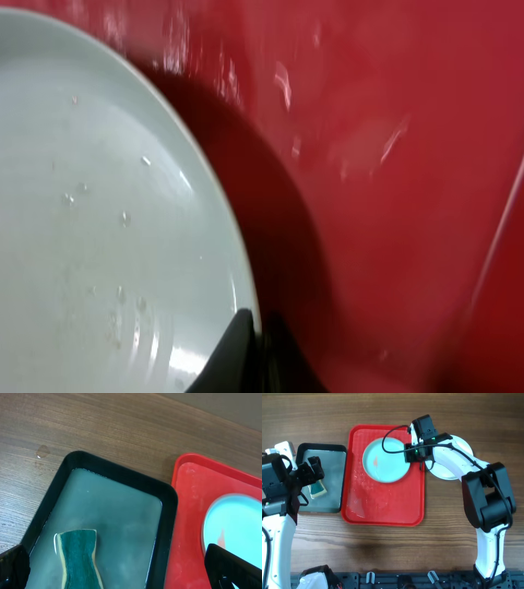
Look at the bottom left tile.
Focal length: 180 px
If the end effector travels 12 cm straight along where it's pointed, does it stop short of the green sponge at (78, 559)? No.
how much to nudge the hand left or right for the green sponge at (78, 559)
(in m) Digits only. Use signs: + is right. -0.048
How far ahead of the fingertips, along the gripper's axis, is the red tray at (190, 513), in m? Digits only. 0.198
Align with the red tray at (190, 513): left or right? right
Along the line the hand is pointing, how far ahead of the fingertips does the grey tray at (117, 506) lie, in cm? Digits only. 18.2
